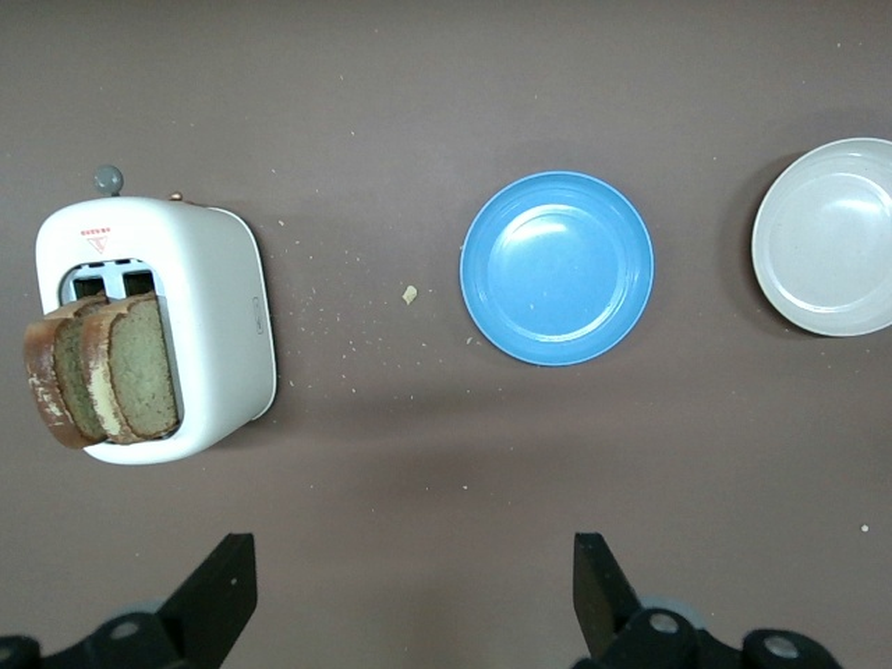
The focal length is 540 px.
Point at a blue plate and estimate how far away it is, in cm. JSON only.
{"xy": [559, 269], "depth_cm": 57.2}
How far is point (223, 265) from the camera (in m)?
0.489
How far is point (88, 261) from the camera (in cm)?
42.9
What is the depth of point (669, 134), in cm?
56.0
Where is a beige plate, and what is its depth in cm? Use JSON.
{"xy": [831, 237], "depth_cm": 54.9}
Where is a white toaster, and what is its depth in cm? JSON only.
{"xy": [208, 335], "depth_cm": 45.0}
